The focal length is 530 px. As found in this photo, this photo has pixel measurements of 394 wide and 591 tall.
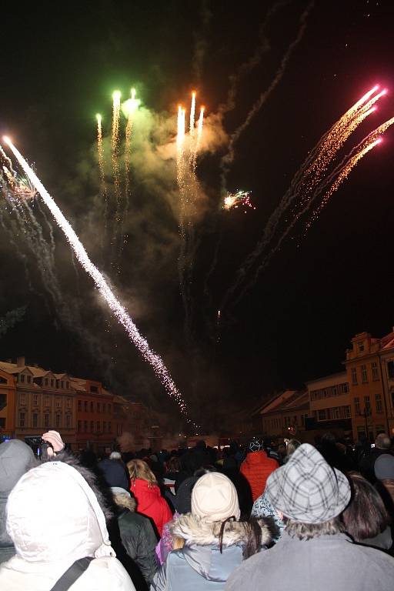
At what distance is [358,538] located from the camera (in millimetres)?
3941

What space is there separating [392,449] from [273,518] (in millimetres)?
7192

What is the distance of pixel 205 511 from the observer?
364cm

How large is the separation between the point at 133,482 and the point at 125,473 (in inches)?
33.0

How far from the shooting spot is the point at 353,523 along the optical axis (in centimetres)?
401

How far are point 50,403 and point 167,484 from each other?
190 ft

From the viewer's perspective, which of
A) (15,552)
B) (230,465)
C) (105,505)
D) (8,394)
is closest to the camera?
(105,505)

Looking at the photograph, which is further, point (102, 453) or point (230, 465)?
point (102, 453)

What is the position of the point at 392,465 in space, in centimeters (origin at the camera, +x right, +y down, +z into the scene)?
(251, 218, 677)

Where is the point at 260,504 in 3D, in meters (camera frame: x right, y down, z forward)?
(0.65, 2.13, 5.36)

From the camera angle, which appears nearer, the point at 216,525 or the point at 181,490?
the point at 216,525

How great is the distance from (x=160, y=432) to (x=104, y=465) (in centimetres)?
7575

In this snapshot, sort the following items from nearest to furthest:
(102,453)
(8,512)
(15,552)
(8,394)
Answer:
(8,512) < (15,552) < (102,453) < (8,394)

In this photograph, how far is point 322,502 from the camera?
2.43 m

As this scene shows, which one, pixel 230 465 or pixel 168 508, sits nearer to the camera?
pixel 168 508

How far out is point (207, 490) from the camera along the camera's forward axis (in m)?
3.71

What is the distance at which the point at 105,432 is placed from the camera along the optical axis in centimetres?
7538

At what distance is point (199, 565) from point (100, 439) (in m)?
73.9

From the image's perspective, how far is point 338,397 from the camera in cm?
6088

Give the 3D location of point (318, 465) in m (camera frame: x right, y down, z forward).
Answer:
(0.58, 0.81, 2.50)

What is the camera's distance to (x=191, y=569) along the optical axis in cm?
340

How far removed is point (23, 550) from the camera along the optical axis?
2.35m

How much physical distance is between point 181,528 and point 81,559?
4.81ft
